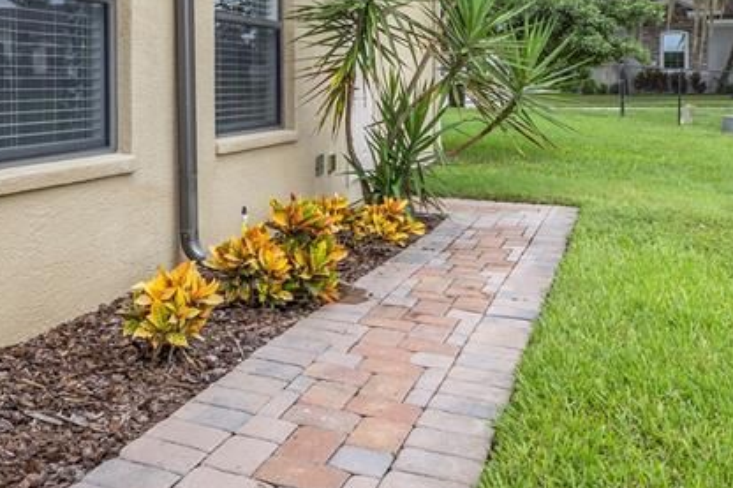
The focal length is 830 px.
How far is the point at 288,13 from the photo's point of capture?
19.3 feet

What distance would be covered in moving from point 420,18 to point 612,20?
658cm

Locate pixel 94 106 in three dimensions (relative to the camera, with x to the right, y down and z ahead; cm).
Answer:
(-132, -66, 383)

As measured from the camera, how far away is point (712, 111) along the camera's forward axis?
20489mm

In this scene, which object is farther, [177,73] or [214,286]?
[177,73]

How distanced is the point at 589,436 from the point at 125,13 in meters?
2.64

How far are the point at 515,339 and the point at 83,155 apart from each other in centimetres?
209

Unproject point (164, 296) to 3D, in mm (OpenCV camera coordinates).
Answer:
(-803, 207, 3251)

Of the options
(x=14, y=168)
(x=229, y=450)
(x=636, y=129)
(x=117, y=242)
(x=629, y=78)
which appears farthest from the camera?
(x=629, y=78)

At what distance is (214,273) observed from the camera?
14.3ft

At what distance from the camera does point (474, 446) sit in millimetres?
2758

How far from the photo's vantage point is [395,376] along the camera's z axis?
3.35 meters

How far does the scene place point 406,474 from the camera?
8.34ft

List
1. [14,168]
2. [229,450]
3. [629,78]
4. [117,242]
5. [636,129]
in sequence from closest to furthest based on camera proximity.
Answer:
[229,450], [14,168], [117,242], [636,129], [629,78]

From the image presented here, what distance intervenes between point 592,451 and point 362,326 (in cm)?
145

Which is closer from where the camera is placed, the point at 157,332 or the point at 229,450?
the point at 229,450

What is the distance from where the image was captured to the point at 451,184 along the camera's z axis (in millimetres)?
8515

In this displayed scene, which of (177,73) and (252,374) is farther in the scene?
(177,73)

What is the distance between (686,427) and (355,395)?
104 cm

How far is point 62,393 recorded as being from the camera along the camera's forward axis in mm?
2885

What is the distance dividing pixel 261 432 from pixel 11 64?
1835 mm

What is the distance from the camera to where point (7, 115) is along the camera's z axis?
327 cm

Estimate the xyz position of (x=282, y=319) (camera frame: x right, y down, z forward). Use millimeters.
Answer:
(-416, 348, 4017)
